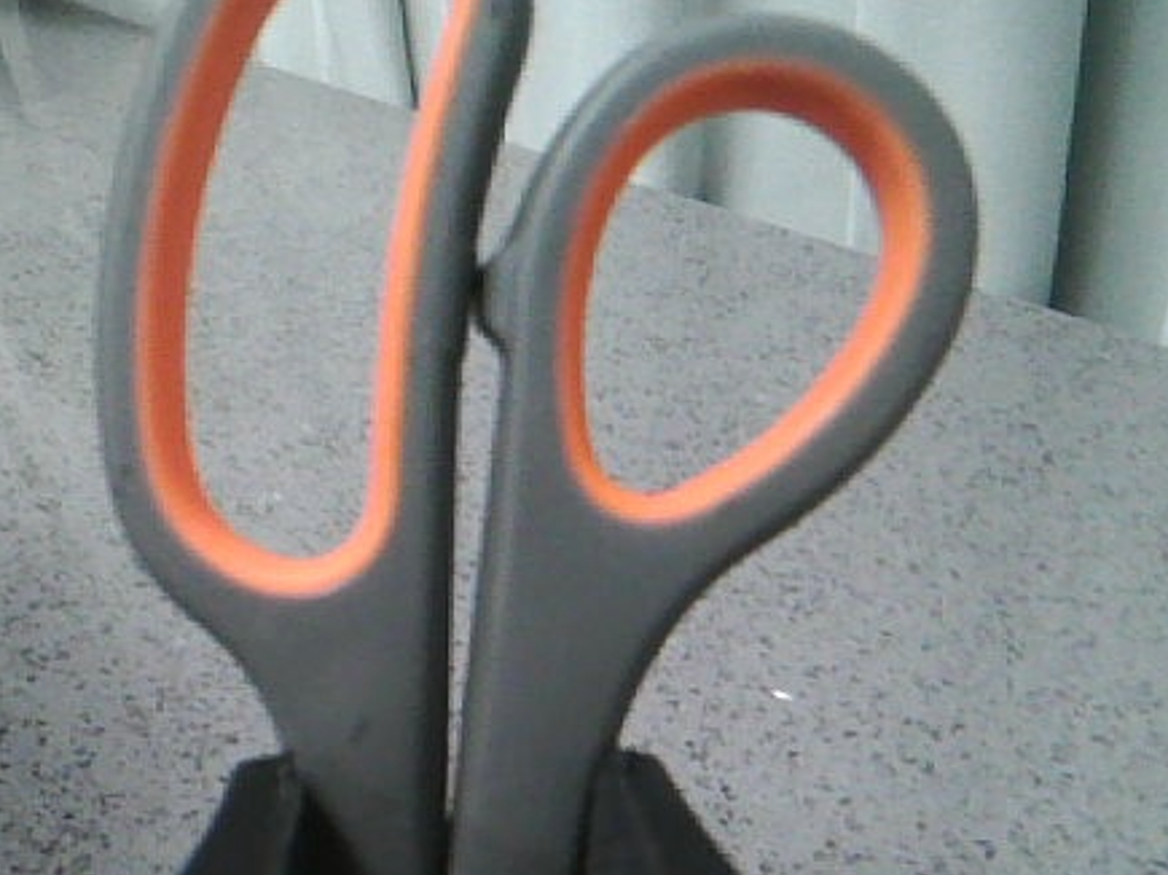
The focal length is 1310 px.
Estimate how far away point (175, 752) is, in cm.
30.4
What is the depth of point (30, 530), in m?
0.387
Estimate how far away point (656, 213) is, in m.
0.536
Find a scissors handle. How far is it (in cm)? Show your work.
Pixel: (336, 632)
Opposite edges: (101, 404), (451, 440)
Span in pixels = √((451 - 101)² + (440 - 404)²) = 352 px
True span ≈ 2.7 cm
Depth = focal length · true span / span in pixels = 1310 · 2.7 / 352 = 10.0 cm
